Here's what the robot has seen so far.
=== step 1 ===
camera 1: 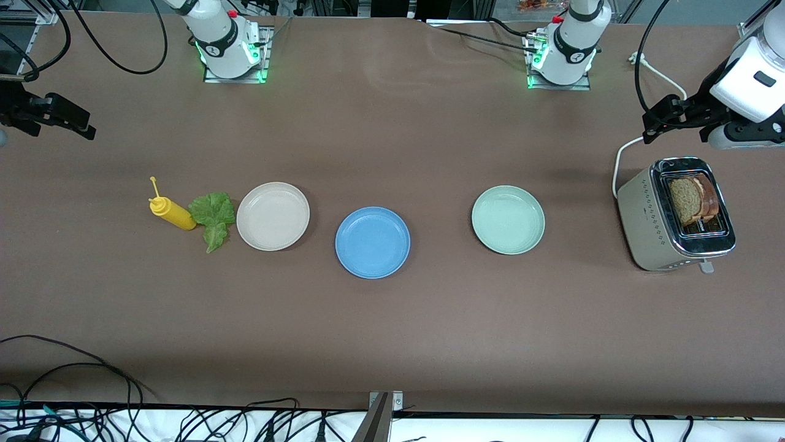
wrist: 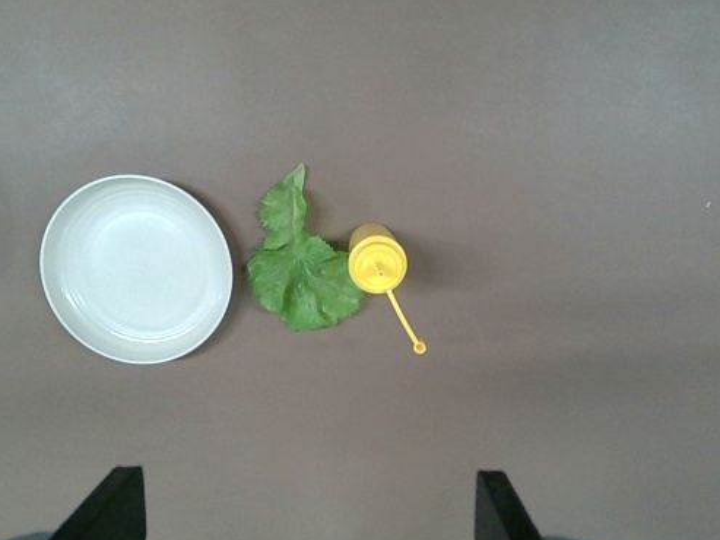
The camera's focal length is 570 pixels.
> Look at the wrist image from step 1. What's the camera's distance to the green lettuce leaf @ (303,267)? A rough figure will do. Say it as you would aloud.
five hundred eighty-six millimetres
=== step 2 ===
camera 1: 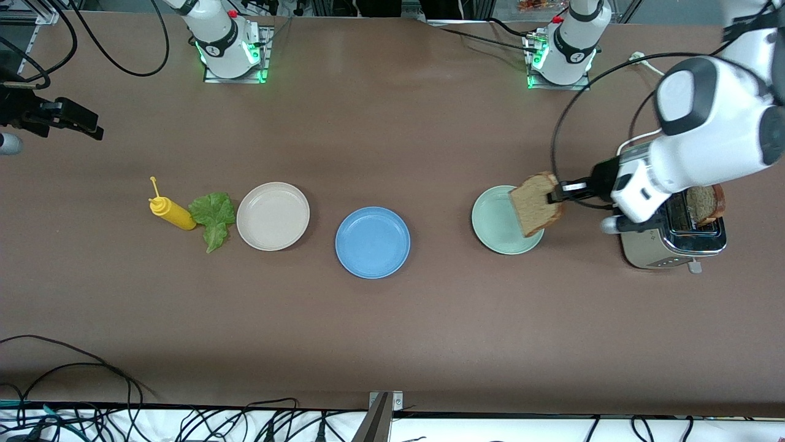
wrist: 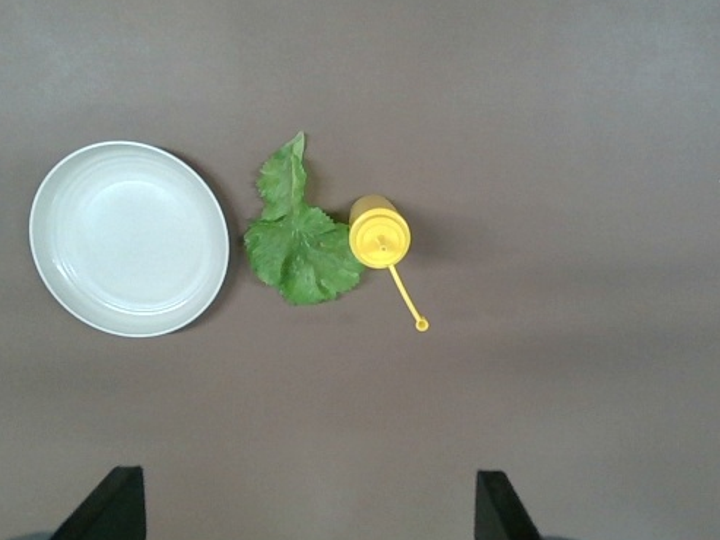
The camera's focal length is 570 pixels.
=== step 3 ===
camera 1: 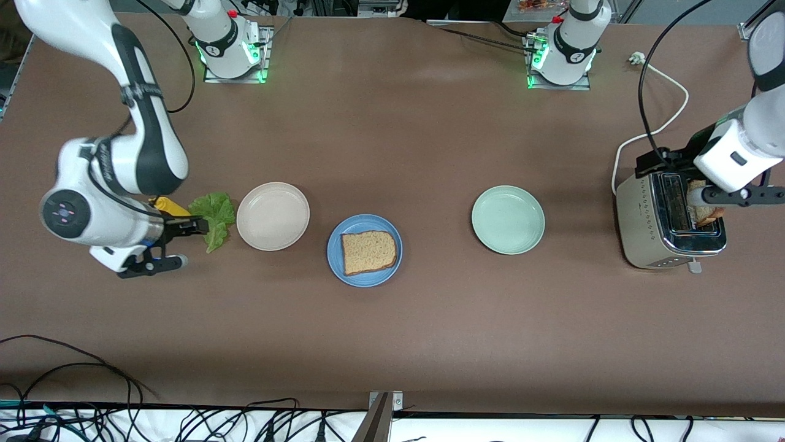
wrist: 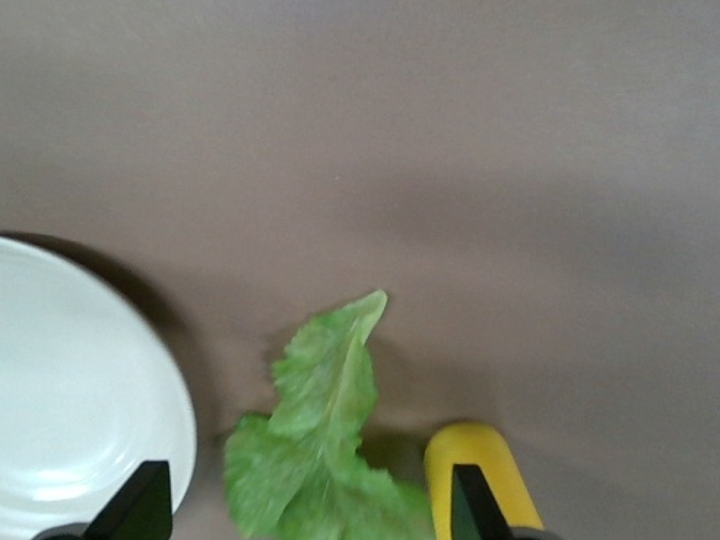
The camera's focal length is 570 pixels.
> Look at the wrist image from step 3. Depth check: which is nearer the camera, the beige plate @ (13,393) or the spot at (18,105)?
the spot at (18,105)
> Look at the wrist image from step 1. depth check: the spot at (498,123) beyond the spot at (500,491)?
yes
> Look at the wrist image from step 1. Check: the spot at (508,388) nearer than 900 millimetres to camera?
yes
